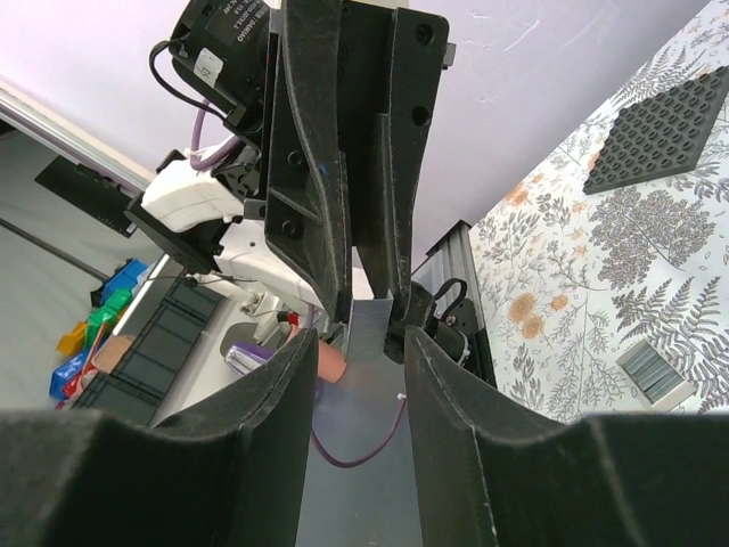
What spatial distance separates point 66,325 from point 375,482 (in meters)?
2.71

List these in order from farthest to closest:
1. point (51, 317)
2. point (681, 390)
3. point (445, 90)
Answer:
1. point (51, 317)
2. point (445, 90)
3. point (681, 390)

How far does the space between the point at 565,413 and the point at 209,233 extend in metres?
0.41

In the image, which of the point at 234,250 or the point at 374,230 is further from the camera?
the point at 234,250

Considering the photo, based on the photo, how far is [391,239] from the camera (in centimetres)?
14.7

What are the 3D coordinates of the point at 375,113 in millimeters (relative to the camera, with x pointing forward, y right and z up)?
(177, 4, 65)

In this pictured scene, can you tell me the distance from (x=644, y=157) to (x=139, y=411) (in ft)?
7.84

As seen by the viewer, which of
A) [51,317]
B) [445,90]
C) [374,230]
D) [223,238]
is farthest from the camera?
[51,317]

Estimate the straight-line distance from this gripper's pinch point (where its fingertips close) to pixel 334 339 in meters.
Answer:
0.87

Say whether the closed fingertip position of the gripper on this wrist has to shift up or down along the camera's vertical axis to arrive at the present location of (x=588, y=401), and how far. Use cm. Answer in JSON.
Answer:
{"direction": "down", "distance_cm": 8.6}

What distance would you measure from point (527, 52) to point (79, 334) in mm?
2755

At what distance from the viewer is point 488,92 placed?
0.67 meters

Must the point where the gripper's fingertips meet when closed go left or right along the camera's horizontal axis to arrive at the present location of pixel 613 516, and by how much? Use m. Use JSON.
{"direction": "right", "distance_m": 0.019}

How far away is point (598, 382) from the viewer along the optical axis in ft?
1.25

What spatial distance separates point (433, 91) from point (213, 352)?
8.553 feet

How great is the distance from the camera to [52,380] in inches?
92.38

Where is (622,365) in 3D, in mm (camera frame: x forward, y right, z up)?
(363, 211, -71)

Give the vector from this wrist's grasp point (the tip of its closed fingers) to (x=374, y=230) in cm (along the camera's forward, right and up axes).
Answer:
(1.7, 0.5, 3.7)

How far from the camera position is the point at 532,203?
0.64m

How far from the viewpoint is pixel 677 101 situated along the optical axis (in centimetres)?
48.3

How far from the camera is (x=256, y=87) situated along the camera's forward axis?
250 millimetres

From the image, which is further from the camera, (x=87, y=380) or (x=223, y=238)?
(x=87, y=380)

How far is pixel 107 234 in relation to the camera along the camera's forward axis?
3006mm

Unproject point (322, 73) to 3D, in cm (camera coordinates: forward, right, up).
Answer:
(16.1, -1.5, 7.4)

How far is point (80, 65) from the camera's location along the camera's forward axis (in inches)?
27.14

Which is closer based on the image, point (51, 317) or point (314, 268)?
point (314, 268)

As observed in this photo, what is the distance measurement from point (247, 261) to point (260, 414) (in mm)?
433
